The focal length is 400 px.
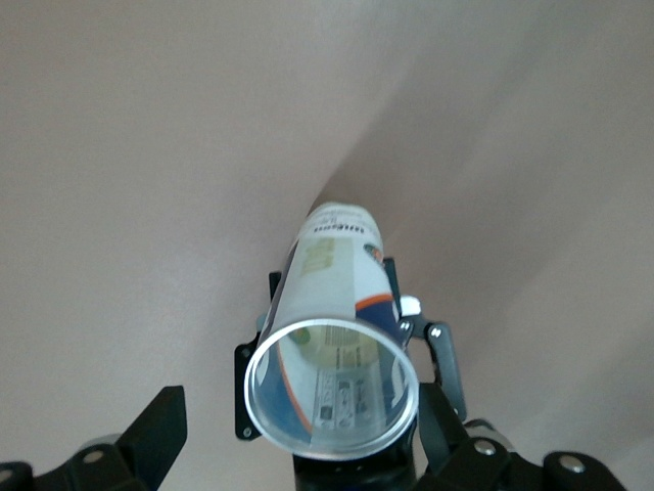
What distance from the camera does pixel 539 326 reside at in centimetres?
39.8

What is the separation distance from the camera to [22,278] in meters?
0.379

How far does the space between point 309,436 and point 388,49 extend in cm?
27.6

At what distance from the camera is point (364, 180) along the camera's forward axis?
1.126ft

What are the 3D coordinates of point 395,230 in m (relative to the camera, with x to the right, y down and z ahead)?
(0.060, -0.015, 0.360)

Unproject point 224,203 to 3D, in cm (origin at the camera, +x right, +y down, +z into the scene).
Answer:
(-9.3, -3.9, 35.1)

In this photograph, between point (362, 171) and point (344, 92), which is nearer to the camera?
point (344, 92)

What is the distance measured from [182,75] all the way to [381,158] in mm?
174

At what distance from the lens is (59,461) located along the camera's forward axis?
0.469m

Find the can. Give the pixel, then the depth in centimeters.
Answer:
[333, 349], 24.8 centimeters

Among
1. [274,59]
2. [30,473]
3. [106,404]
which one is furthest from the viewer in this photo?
[106,404]

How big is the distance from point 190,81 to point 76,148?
4.61 inches

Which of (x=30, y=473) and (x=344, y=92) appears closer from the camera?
(x=30, y=473)

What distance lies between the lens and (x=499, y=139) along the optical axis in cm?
33.0

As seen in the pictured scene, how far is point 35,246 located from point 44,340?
0.349 feet

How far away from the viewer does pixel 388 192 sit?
1.139 feet

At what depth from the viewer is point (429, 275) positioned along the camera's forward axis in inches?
14.84

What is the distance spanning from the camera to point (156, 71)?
311 mm
